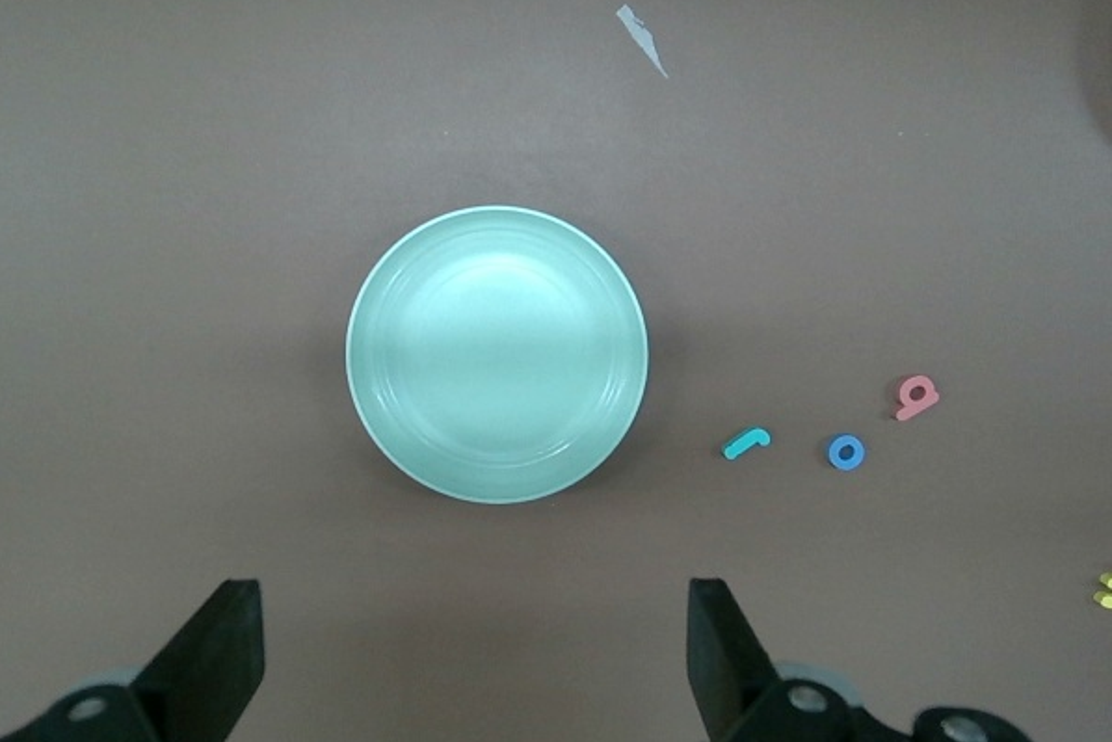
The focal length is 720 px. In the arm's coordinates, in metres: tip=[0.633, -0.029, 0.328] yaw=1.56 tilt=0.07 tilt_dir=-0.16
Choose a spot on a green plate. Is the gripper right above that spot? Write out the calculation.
Green plate: at (499, 350)
Spot straight below the gripper: (512, 338)
Offset right in the picture ≈ -0.010 m
Offset up in the picture ≈ -0.008 m
Picture right, in the arm's axes = (cos(yaw), sin(yaw)) = (cos(1.56), sin(1.56)) = (0.011, 1.000)
Picture up, in the arm's axes = (-sin(yaw), cos(yaw)) = (-1.000, 0.011)
Move = offset right × picture right + offset up × picture up = -0.010 × (0.011, 1.000) + (-0.008) × (-1.000, 0.011) = (0.008, -0.010) m
Goal = tip + move = (0.633, -0.029) + (0.008, -0.010) = (0.641, -0.039) m
Length of the move = √(0.008² + (-0.010)²) = 0.013 m
Lined up (within 0.02 m)? 0.013 < 0.02, so yes
